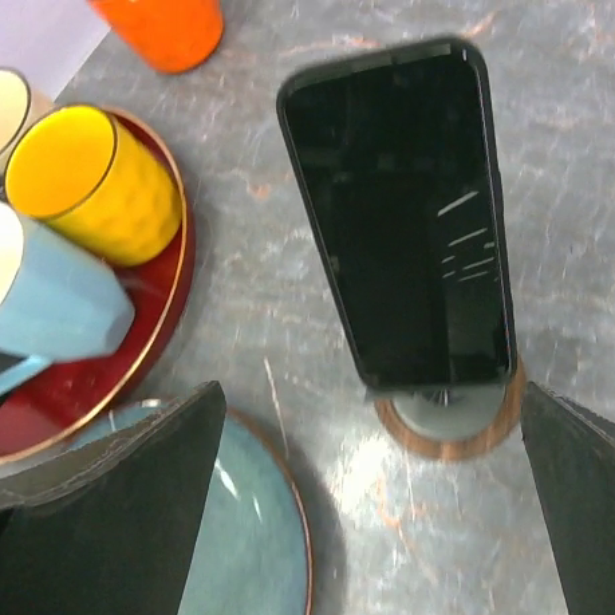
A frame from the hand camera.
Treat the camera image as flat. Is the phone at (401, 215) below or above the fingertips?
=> above
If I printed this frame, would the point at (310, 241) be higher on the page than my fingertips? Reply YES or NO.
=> YES
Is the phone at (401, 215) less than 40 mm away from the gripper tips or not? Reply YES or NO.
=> NO
